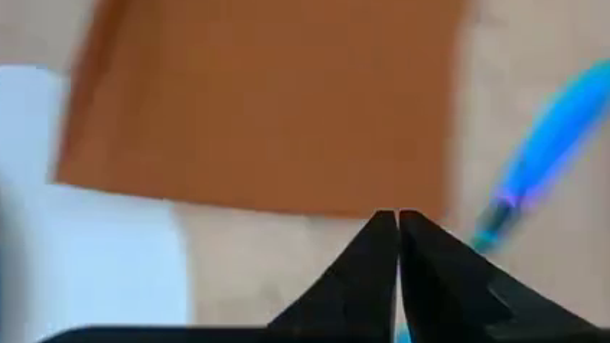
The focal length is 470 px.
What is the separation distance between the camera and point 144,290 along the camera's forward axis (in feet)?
0.988

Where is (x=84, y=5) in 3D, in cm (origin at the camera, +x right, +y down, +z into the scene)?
(-15.8, -12.1, 34.6)

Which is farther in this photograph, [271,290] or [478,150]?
[271,290]

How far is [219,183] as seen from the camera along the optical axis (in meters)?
0.288

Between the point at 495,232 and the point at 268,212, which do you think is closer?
the point at 495,232

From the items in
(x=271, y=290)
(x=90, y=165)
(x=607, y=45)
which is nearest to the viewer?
(x=607, y=45)

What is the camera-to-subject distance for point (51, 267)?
328 millimetres

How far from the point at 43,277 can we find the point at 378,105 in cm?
24.9

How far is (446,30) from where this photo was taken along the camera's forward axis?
24.8 centimetres

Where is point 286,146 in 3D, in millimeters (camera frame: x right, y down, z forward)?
(-10, -15, 275)

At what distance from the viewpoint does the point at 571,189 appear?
0.219m

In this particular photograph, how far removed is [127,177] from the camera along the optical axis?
0.311 meters

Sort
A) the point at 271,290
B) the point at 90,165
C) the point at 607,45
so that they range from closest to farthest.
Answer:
the point at 607,45, the point at 271,290, the point at 90,165

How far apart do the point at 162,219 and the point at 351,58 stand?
0.153 metres

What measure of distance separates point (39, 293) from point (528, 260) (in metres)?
0.306

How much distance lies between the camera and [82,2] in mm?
346

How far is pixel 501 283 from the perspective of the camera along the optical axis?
67 mm

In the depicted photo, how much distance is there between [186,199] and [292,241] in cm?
7.3

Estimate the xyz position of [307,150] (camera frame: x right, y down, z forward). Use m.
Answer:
(0.002, -0.012, 0.270)

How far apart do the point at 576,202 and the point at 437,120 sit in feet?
0.263

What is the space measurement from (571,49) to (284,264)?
19.3cm

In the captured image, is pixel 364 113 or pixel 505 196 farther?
pixel 364 113

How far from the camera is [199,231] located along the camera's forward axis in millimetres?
293
